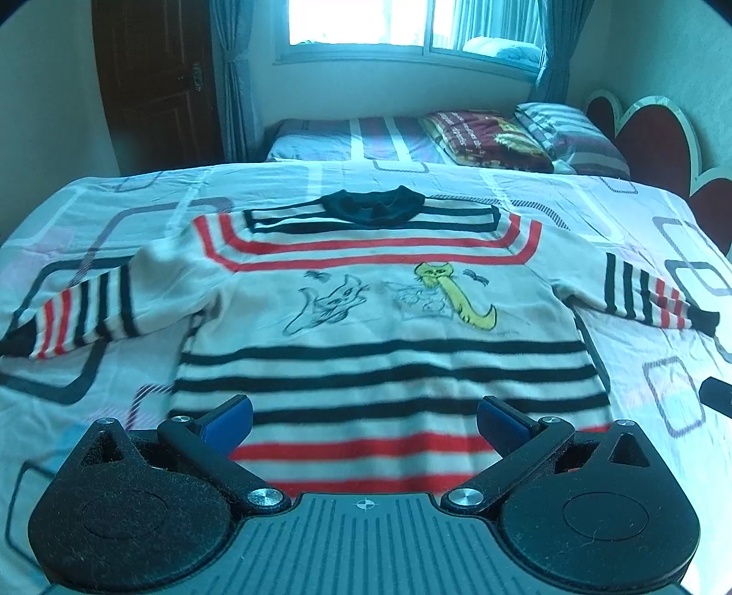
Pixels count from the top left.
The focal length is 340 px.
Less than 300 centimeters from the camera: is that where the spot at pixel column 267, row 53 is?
Yes

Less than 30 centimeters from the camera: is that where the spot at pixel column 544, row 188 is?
No

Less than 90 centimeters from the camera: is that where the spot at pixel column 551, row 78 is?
No

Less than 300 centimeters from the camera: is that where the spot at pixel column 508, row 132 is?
Yes

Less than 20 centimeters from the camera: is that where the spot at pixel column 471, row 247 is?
No

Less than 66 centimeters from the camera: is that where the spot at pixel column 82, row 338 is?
Yes

